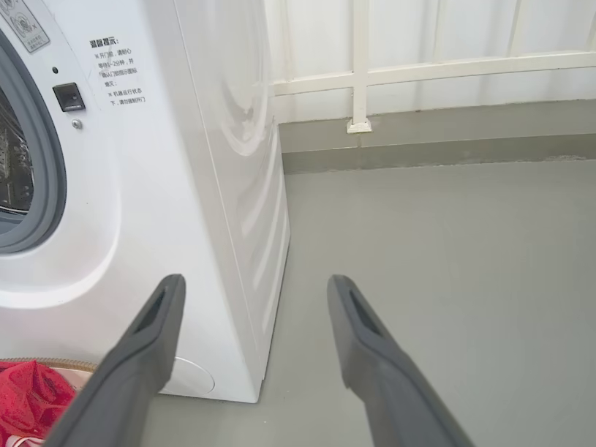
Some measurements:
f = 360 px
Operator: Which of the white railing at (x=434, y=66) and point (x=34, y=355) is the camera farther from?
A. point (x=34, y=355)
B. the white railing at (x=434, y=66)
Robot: B. the white railing at (x=434, y=66)
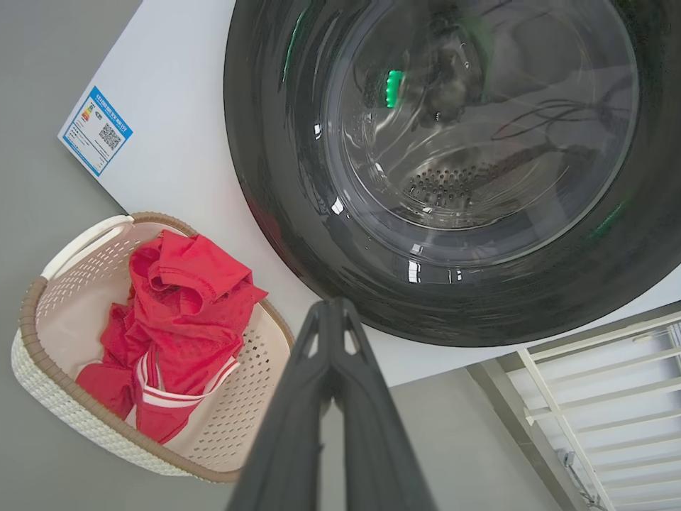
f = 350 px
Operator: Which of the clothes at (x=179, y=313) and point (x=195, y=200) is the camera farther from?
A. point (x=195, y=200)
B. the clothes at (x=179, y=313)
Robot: A. point (x=195, y=200)
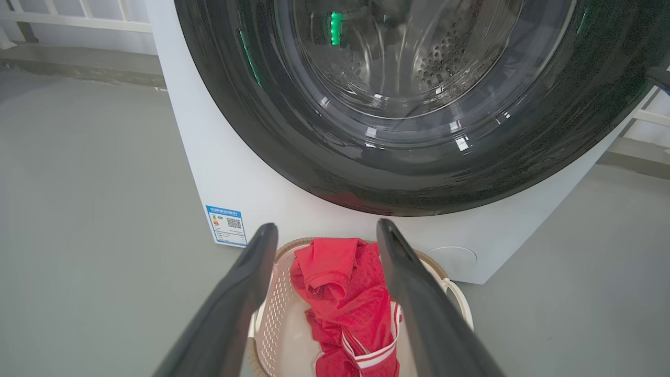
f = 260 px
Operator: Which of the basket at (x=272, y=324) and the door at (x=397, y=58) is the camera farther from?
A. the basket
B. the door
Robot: A. the basket
